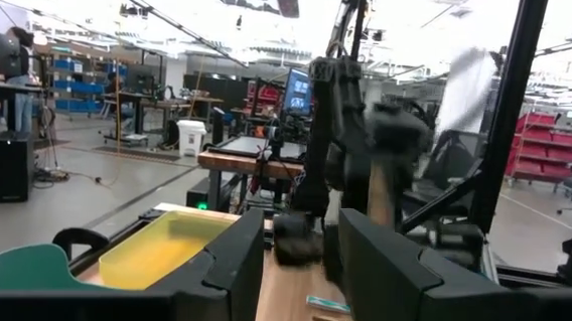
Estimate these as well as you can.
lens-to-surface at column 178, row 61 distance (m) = 5.64
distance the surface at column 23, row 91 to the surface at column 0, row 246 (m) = 1.96
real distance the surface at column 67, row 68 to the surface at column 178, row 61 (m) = 1.78
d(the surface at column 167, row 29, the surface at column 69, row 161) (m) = 2.64
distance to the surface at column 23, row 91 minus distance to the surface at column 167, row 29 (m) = -2.09
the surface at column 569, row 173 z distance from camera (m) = 5.31
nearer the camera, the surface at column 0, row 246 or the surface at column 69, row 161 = surface at column 0, row 246
